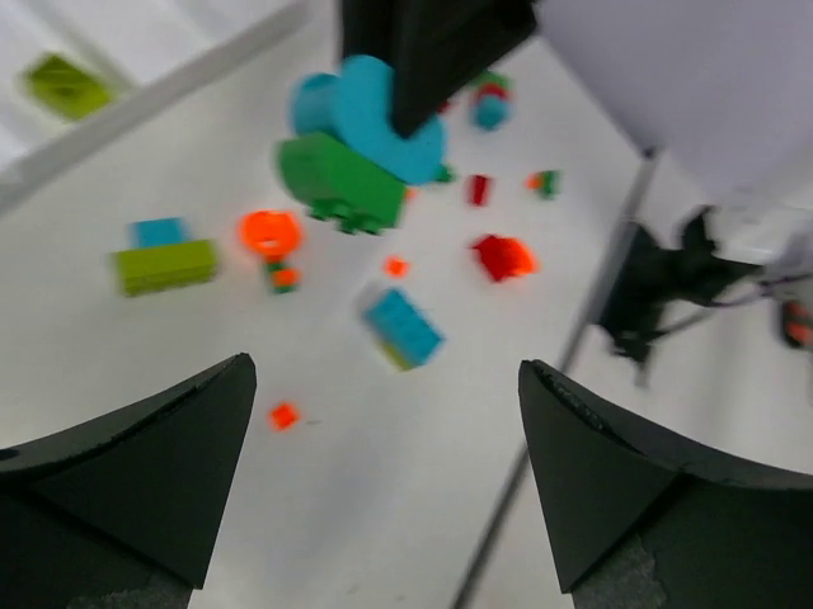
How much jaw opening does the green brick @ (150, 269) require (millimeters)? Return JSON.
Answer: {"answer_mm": 31}
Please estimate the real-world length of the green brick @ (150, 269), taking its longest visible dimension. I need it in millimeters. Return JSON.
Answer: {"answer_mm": 64}
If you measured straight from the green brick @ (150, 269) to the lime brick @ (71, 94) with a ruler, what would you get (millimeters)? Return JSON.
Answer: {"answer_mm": 143}
